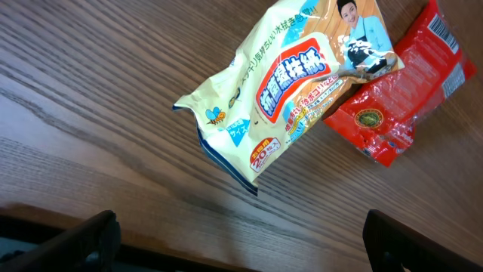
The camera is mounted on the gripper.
As a diptych made by cutting this image in two, which panel shows the white barcode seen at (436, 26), right or left? -> right
Sliding the red packet seen at (374, 119) straight sideways out of the frame, which way is the shorter trip, right or left? -> right
